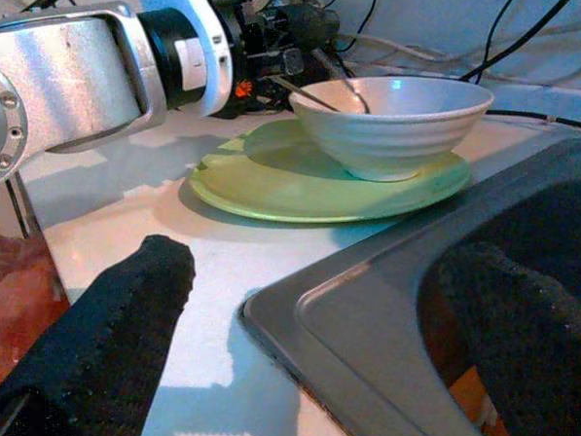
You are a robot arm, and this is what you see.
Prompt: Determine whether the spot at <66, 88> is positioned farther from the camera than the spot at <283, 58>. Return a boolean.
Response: False

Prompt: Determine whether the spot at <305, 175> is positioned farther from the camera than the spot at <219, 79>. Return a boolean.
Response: True

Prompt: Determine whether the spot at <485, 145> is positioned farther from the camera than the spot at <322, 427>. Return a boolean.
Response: True

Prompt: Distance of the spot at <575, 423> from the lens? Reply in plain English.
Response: The depth of the spot at <575, 423> is 0.062 m.

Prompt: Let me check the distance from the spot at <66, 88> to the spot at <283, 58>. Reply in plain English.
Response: In the real scene, the spot at <66, 88> and the spot at <283, 58> are separated by 0.122 m, point to point.

